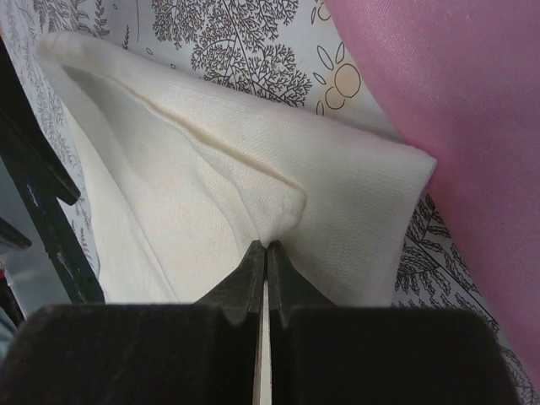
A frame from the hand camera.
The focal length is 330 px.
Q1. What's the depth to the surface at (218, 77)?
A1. 15 cm

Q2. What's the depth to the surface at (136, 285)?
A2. 27 cm

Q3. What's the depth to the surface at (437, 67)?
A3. 9 cm

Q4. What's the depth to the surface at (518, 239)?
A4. 9 cm

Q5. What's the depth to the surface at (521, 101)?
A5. 8 cm

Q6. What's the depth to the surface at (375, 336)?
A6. 3 cm

